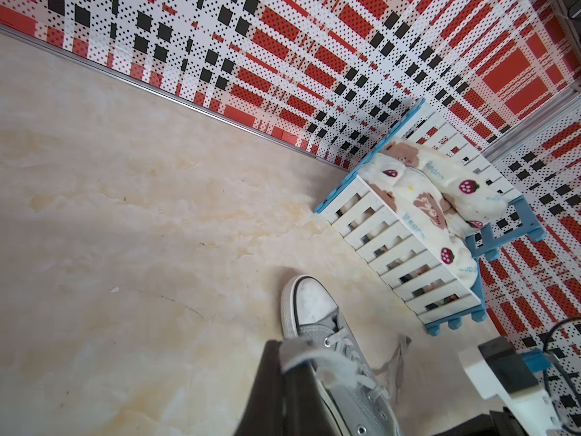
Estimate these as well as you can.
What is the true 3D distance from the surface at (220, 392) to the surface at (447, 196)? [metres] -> Around 0.573 meters.
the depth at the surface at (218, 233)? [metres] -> Approximately 0.324 meters.
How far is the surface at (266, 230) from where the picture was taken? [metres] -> It's about 0.375 meters away.
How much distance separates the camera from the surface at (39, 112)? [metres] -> That's 0.277 meters.
